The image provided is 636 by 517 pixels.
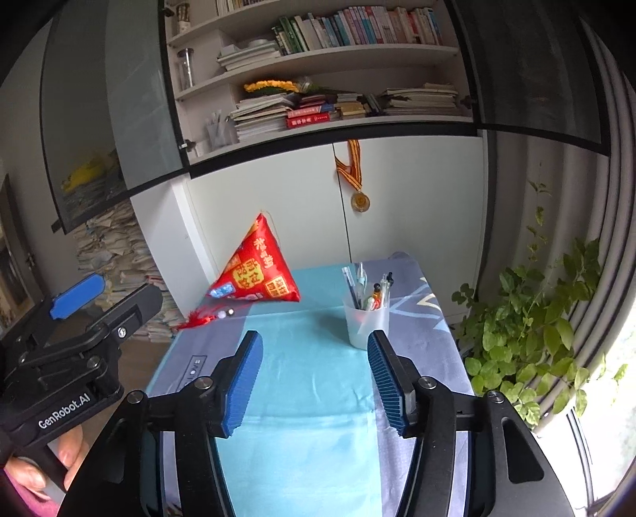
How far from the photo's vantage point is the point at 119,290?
3.595 ft

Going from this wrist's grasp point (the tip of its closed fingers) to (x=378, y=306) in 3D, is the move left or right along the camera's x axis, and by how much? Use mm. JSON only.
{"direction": "right", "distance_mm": 90}

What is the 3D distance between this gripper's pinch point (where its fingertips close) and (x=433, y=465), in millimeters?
93

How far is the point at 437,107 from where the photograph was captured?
2.138 feet

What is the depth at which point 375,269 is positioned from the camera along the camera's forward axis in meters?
0.594

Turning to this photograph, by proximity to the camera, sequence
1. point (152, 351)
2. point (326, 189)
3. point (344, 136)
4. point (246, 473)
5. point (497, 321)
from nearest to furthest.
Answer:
point (246, 473) → point (497, 321) → point (344, 136) → point (326, 189) → point (152, 351)

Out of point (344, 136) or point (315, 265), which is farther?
point (315, 265)

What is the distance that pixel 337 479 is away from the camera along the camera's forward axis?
21.7 cm

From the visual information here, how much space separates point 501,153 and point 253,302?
933mm

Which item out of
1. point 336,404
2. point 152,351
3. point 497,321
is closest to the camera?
point 336,404

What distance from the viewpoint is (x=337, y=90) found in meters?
0.754

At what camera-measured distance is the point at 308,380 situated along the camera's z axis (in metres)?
0.361

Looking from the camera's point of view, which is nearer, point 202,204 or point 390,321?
point 390,321

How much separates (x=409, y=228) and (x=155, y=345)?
1.540m

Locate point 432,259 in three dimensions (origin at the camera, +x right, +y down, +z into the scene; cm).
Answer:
(43.4, -4.4, 84.0)

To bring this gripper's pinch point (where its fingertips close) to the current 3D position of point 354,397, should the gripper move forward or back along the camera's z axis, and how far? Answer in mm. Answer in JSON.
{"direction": "forward", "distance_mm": 191}

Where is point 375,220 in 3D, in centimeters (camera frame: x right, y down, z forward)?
(19.5, -16.8, 78.1)

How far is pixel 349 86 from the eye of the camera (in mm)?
786

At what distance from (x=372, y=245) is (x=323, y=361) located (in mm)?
531

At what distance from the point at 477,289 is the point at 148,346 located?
1.889m

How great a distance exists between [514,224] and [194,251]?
1135mm

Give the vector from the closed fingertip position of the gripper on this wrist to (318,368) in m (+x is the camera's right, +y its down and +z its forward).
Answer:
(0.004, 0.122, 0.252)

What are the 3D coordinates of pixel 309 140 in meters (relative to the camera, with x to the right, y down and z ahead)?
(-0.021, -0.401, 0.674)

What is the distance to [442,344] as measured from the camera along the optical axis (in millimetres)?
362

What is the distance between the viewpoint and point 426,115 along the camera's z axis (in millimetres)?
646

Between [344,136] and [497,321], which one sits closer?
[497,321]

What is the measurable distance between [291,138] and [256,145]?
11.6 centimetres
